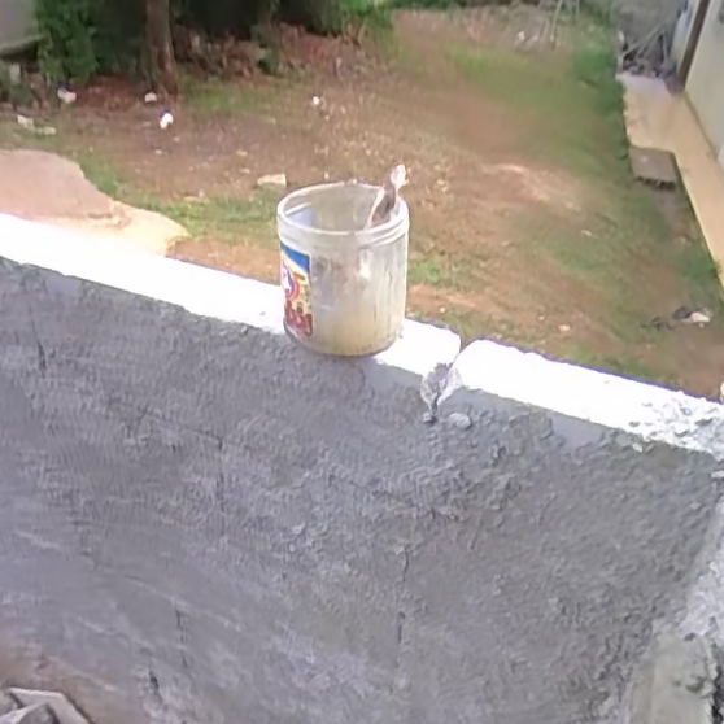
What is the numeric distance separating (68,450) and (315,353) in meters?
0.560

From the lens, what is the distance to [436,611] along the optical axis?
984 mm

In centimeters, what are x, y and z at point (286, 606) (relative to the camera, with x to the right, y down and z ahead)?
(-11.8, 38.0, 112.7)

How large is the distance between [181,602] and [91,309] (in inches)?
21.69

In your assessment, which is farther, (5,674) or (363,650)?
(5,674)

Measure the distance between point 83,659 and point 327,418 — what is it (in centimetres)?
99.8

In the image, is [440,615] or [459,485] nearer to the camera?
[459,485]

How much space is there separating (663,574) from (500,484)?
20.0 cm

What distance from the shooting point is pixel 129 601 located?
1.304 metres

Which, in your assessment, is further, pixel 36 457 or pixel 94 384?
pixel 36 457

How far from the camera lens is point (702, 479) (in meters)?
0.726

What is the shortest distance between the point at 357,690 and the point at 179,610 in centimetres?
33.4

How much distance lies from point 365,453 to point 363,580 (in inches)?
8.85

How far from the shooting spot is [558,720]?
3.211 ft

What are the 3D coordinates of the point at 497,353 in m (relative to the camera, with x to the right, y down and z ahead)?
(0.159, -0.010, 0.849)

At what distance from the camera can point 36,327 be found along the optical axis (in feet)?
3.391

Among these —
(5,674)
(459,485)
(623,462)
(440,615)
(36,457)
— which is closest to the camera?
(623,462)

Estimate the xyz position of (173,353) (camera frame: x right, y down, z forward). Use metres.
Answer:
(-0.246, -0.011, 0.944)

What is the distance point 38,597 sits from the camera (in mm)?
1473

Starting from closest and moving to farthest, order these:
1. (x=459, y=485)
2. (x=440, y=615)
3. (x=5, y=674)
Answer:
(x=459, y=485) < (x=440, y=615) < (x=5, y=674)

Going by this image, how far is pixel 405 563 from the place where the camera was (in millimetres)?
959

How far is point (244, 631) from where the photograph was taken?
1209mm

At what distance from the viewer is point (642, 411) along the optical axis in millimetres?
765
